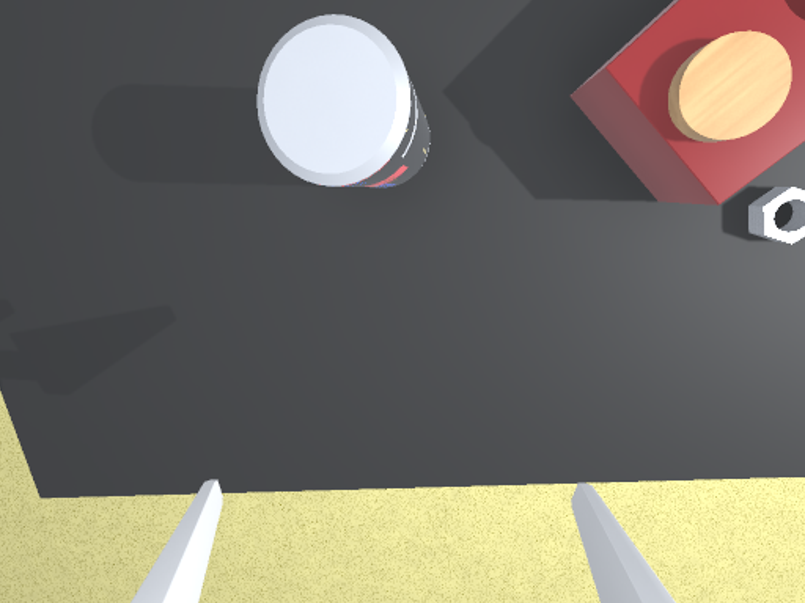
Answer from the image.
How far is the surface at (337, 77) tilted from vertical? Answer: 90°
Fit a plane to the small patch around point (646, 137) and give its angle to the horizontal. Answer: 90°
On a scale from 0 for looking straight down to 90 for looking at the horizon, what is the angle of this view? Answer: 15°
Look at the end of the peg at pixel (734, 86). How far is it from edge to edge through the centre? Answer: 3.9 cm
